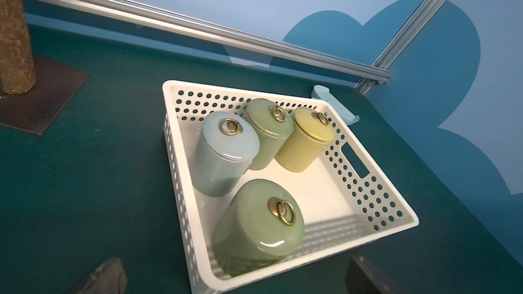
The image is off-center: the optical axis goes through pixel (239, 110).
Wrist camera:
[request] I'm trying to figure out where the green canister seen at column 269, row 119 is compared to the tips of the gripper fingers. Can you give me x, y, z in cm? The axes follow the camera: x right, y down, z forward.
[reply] (4.6, -6.3, 23.2)
